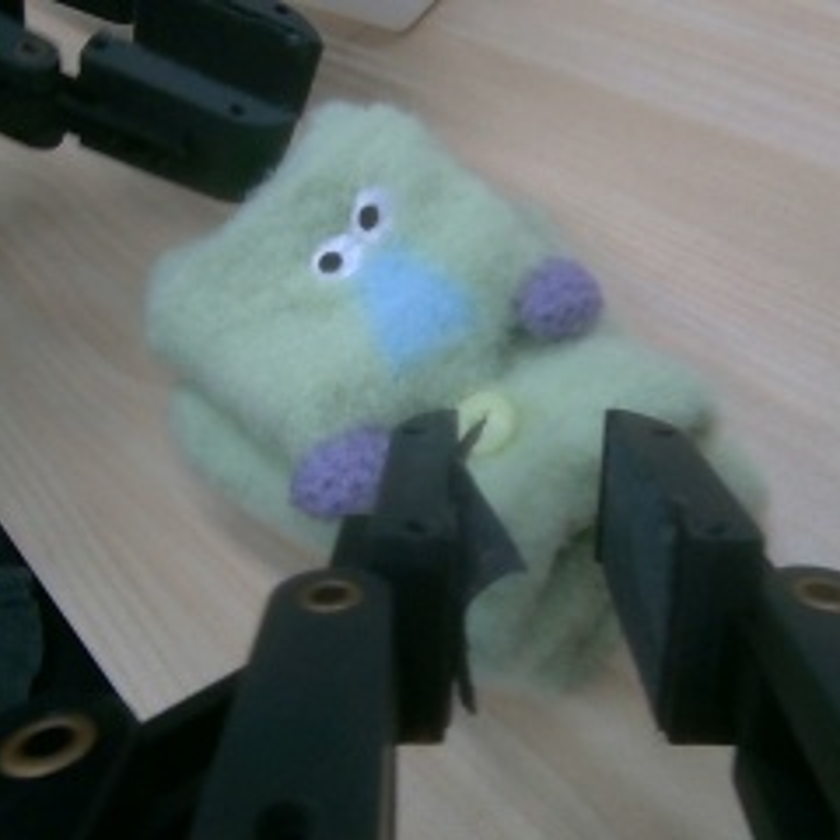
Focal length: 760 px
To start with the rightmost of the two items in the image, which should the arm pick up, the purple ear @ (x=558, y=306) or the plush toy @ (x=383, y=302)? Answer in JSON. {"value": "the purple ear"}
A gripper sweeps horizontally across the image from the left edge to the right edge. Which does it pass first, the purple ear @ (x=558, y=306) or the plush toy @ (x=383, y=302)? Answer in JSON. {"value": "the plush toy"}
